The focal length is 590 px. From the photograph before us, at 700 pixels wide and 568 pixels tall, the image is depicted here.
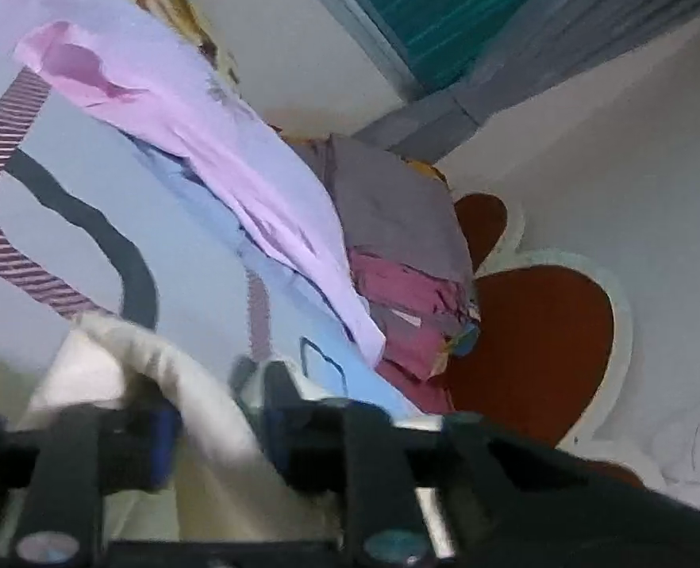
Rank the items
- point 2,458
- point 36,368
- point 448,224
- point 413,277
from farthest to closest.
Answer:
1. point 448,224
2. point 413,277
3. point 36,368
4. point 2,458

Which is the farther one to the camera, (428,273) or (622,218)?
(622,218)

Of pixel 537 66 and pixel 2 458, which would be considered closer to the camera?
pixel 2 458

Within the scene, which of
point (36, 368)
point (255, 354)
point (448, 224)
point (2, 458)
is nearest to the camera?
point (2, 458)

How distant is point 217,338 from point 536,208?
6.080 ft

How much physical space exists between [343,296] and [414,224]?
3.114ft

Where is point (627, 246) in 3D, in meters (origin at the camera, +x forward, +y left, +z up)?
(1.763, -0.908, 0.103)

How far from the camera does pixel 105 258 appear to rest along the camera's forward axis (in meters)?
0.310

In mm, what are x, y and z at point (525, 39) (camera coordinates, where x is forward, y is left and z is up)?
(1749, -603, 768)

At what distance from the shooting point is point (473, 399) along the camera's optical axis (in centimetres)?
169.8

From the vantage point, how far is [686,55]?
1949 millimetres

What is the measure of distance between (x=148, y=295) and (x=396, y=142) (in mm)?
1692

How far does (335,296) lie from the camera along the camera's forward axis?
704 millimetres

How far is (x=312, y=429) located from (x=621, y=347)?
162.3 cm

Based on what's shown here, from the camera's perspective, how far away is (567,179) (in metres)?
2.032

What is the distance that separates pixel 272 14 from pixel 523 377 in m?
1.282

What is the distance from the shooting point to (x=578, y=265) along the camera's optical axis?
1738mm

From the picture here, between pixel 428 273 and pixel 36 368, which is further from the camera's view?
pixel 428 273

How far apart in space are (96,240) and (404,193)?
1441 millimetres

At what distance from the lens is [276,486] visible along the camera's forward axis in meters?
0.109

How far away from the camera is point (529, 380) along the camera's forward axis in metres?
1.642

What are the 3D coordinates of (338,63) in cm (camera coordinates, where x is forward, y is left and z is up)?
(177.2, 1.9, 69.1)

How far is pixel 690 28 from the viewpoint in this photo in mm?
1939
